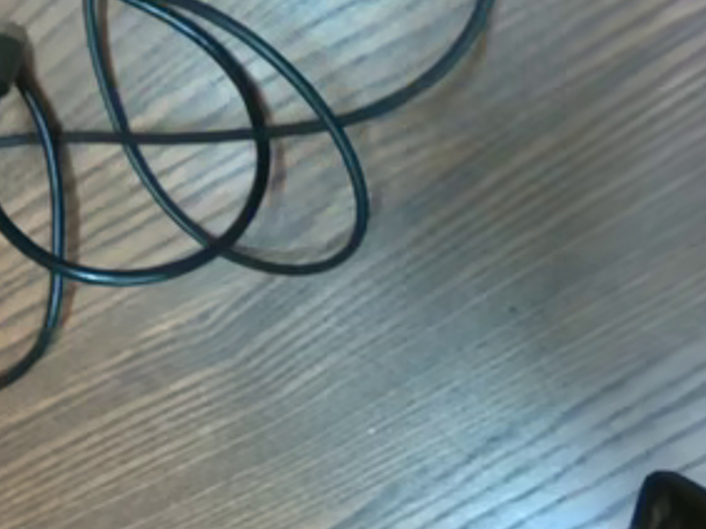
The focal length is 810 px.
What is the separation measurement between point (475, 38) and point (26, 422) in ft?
0.727

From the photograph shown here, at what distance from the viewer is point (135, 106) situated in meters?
0.276

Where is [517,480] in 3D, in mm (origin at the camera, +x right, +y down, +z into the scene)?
(57, 76, 302)

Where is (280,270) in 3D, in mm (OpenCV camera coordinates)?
(-27, 2, 288)

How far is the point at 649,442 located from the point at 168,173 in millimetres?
190

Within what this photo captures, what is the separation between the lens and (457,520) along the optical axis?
0.308 m

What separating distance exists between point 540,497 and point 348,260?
10.9cm

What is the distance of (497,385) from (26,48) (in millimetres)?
204

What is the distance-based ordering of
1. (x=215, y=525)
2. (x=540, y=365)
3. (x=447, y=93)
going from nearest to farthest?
(x=447, y=93)
(x=540, y=365)
(x=215, y=525)

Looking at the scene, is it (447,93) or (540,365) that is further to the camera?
(540,365)

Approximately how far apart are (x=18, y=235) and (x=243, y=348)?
0.302 feet

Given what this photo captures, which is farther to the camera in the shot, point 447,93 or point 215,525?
point 215,525

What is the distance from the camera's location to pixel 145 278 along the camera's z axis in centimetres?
26.3

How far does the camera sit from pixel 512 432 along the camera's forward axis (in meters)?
0.298

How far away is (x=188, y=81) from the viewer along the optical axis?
0.272 metres

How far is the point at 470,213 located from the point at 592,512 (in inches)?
4.56

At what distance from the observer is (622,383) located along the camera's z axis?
11.44 inches

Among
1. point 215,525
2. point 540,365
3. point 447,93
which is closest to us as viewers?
point 447,93

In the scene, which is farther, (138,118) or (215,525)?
(215,525)

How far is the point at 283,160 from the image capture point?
27.7cm

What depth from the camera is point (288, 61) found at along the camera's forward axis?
268 mm

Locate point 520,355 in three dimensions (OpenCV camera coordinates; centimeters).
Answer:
(5.6, 3.1, 29.0)

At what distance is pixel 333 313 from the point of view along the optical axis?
291 millimetres
